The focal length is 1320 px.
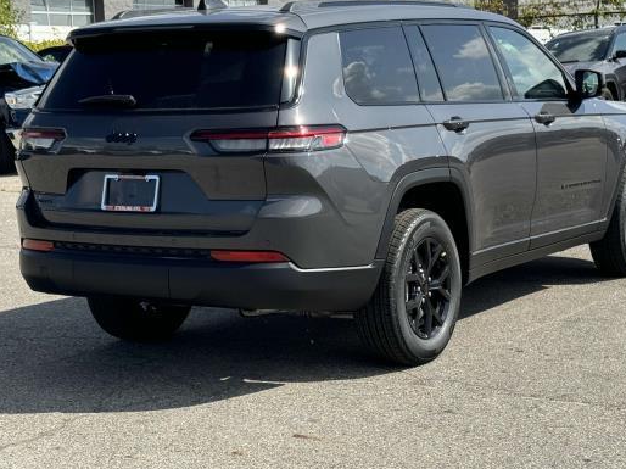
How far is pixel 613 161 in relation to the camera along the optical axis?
8.39 meters

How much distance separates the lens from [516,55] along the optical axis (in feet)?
25.4

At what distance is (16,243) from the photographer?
36.0ft

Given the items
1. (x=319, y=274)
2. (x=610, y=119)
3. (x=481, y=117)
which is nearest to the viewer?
(x=319, y=274)

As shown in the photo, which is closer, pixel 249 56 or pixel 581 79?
pixel 249 56

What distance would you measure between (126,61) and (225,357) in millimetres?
1611

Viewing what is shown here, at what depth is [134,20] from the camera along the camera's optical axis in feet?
21.1

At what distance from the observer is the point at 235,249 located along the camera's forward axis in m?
5.84

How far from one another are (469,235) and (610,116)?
2017 millimetres

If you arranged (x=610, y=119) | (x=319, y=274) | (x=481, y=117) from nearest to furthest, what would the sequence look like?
(x=319, y=274) → (x=481, y=117) → (x=610, y=119)

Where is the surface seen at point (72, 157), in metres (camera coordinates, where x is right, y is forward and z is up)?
(-1.14, 6.26, 0.36)

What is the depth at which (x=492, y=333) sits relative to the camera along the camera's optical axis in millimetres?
7209

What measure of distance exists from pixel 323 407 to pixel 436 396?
525 millimetres

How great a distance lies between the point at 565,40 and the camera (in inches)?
897

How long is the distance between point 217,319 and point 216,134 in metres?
2.23

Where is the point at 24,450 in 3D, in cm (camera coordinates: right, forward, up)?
(-115, 528, -86)

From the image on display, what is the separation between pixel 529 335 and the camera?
23.3ft

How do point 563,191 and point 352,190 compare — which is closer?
point 352,190

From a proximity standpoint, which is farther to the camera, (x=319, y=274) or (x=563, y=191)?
(x=563, y=191)

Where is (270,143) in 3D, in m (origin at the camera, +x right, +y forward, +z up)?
(-0.18, 5.77, 0.40)

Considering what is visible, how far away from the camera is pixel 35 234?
6464mm

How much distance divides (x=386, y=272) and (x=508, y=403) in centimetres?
87

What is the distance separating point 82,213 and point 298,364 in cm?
133
